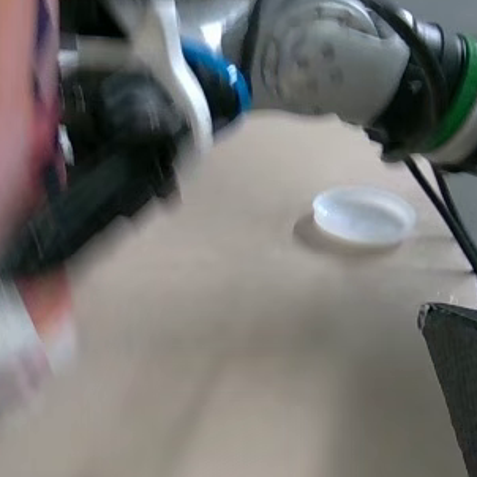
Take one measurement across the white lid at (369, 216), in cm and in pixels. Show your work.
Real span ≈ 6.5 cm
Endpoints: (315, 211), (414, 221)
Apparent span = √((414 - 315)² + (221 - 211)²) = 100 px
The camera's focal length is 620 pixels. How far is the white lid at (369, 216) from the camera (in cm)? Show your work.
Distance = focal length · real span / apparent span = 620 · 6.5 / 100 = 40.3 cm
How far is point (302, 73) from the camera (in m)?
0.28
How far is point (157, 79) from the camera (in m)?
0.22
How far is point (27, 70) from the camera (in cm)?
17.0
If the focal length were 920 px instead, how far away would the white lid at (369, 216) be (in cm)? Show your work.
Distance = focal length · real span / apparent span = 920 · 6.5 / 100 = 59.8 cm
